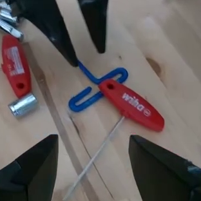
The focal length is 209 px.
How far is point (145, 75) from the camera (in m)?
0.239
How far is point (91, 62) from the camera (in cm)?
24.1
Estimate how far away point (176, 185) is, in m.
0.065
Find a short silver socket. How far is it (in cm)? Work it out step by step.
Pixel: (22, 105)
Endpoints: (12, 112), (36, 99)
Span in pixels = sqrt((36 - 12)^2 + (112 - 99)^2) = 27 px
Physical span ≈ 2.6 cm
Distance from the camera = focal length * physical span / span in pixels = 209 * 2.6 / 27 = 20.1 cm
